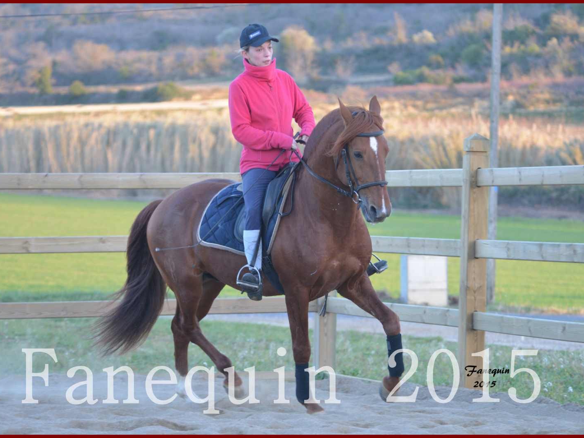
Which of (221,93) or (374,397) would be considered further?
(221,93)

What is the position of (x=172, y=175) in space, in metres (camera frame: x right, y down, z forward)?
(-1.11, -0.40, 12.14)

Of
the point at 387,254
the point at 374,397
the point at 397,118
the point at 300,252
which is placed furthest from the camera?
the point at 397,118

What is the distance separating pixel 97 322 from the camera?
10833mm

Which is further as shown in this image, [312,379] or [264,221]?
[312,379]

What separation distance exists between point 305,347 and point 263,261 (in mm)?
666

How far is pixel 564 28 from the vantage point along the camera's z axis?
175 ft

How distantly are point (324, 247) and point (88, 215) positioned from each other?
133ft

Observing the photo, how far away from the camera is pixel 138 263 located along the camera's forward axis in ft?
37.6

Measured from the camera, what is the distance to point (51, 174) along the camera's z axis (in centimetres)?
1172

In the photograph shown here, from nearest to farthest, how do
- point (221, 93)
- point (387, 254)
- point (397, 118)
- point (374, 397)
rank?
point (374, 397) → point (387, 254) → point (397, 118) → point (221, 93)

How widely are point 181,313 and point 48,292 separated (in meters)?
14.7

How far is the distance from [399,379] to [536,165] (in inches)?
1076

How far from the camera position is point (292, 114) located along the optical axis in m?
9.97

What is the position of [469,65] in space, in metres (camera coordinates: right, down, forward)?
(8.33, -7.18, 61.10)

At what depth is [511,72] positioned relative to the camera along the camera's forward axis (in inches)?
2116

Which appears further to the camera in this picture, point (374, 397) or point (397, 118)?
point (397, 118)

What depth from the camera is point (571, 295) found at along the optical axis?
2425 centimetres

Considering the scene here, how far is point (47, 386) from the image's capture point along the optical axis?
11.5 metres

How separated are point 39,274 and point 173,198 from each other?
21.6 metres

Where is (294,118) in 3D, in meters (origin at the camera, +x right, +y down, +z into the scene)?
(0.02, -0.78, 10.08)

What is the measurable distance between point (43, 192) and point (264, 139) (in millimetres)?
54901

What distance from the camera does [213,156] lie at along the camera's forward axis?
48446 mm
